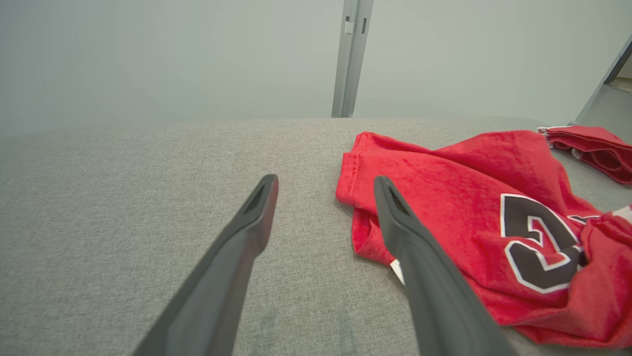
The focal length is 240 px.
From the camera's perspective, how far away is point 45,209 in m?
0.203

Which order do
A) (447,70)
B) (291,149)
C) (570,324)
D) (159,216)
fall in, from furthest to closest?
1. (447,70)
2. (291,149)
3. (159,216)
4. (570,324)

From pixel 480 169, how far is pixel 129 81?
0.735 metres

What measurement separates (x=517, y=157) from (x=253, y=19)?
58.2 centimetres

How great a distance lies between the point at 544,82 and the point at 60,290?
1.265 meters

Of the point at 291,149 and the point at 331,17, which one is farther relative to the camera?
the point at 331,17

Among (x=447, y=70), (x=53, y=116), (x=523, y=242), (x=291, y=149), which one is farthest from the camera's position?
(x=447, y=70)

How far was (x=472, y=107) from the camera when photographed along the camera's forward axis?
0.830 m

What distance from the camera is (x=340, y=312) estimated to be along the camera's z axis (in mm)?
157

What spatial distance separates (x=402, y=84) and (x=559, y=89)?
0.661 m

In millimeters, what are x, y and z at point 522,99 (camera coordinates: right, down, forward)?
(759, -261, 847)

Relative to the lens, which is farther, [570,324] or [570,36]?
[570,36]

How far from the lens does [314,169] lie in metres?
0.274

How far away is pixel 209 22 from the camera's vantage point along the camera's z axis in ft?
1.766

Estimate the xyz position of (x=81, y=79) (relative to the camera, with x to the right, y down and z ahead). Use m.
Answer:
(-0.555, -0.217, 0.547)

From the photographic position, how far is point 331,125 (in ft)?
1.292

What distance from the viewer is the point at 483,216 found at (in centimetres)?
19.6

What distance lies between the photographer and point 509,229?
18.4 cm

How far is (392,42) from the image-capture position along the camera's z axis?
654 millimetres

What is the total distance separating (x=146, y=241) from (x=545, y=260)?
289 mm

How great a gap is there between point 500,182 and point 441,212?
63 millimetres

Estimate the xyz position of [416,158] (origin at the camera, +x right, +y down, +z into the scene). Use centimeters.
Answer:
(10.1, -1.2, 23.7)

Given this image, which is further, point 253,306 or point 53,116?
point 53,116
